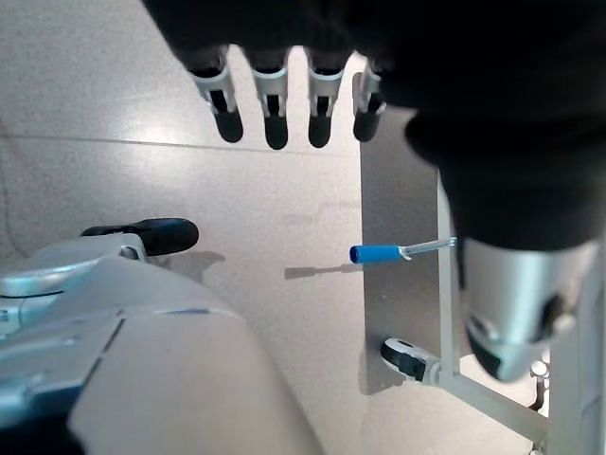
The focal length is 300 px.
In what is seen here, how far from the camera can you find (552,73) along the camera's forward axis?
7.4cm

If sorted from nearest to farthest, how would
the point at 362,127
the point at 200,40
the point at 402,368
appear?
the point at 200,40 < the point at 362,127 < the point at 402,368

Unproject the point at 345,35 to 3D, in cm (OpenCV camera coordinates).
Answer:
(1.3, -7.1, 10.0)

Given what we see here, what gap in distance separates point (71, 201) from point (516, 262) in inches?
25.65

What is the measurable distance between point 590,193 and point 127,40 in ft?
2.367

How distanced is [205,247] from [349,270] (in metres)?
0.396

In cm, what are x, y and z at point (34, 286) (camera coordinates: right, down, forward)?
(-21.3, 3.4, 23.0)

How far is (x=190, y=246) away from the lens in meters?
0.608

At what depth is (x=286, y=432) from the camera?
11.7cm

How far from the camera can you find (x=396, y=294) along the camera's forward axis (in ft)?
2.936

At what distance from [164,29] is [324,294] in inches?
28.09

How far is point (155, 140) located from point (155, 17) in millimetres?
544

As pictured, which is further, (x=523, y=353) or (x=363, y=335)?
(x=363, y=335)

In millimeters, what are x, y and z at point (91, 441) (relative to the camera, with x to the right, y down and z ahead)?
(-64, 59, 87)

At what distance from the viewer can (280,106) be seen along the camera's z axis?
0.648 ft

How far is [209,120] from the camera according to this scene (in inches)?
24.54

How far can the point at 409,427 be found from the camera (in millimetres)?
955

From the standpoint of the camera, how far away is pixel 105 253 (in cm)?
28.6

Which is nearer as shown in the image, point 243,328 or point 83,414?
point 83,414

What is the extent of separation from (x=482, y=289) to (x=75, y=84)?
2.268ft

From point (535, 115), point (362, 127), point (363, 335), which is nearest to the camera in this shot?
point (535, 115)

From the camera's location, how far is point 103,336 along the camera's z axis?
12.6 cm

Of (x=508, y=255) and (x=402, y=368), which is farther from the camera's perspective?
(x=402, y=368)
